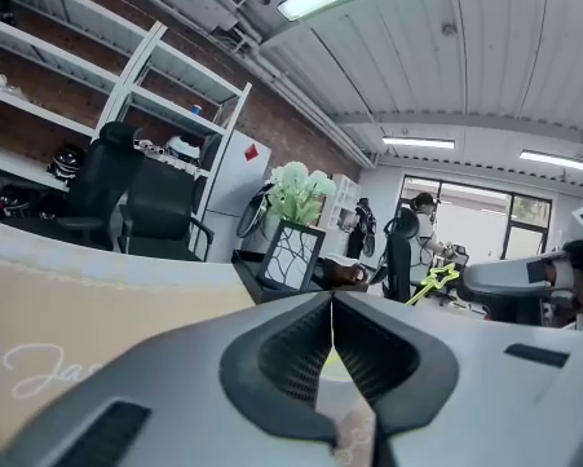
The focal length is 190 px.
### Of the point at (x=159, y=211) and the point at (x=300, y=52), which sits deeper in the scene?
Farther: the point at (x=300, y=52)

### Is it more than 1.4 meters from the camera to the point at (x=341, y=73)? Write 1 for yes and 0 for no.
1

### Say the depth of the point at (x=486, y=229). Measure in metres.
I'd estimate 2.69 meters.

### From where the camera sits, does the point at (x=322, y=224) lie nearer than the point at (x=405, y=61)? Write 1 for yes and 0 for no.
0

